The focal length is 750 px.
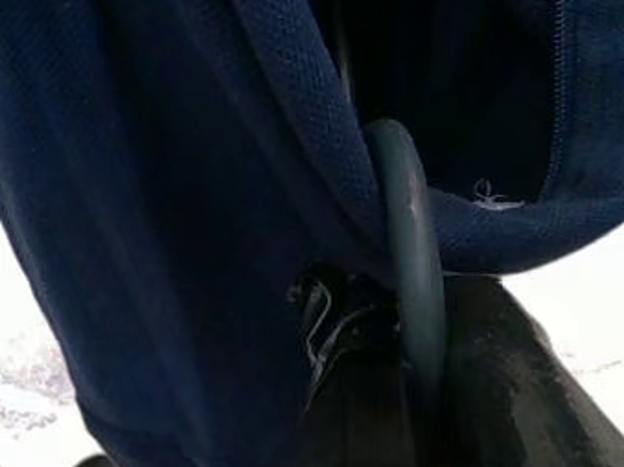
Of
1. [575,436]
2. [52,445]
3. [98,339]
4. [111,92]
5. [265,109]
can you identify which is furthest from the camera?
[52,445]

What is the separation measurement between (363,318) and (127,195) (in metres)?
0.06

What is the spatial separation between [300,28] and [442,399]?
0.04 metres

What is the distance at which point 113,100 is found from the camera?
115mm

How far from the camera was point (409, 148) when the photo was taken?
8.1cm

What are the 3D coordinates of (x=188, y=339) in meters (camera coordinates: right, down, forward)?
(-0.024, 0.021, 0.143)

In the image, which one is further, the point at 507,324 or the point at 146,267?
the point at 146,267

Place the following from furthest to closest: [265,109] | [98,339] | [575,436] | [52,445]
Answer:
[52,445], [98,339], [265,109], [575,436]

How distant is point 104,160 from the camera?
0.12 m

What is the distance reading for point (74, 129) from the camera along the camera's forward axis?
0.12 m

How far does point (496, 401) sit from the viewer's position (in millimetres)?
65

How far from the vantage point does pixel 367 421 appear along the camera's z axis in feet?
0.22

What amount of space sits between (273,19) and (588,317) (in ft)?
2.45

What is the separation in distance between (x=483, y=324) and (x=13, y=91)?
8.0cm

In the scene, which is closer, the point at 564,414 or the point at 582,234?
the point at 564,414

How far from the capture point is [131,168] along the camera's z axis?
0.398ft

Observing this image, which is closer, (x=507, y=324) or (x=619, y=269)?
(x=507, y=324)

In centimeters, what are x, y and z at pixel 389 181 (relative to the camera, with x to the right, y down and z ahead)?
(0.8, -0.5, 8.0)

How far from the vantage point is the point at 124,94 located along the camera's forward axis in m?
0.12

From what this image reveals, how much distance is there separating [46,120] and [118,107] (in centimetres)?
1.2

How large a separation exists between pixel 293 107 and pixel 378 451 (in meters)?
0.04

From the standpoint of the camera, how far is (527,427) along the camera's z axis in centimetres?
6.2

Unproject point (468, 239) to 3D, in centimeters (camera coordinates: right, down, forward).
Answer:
(1.9, 0.1, 9.0)
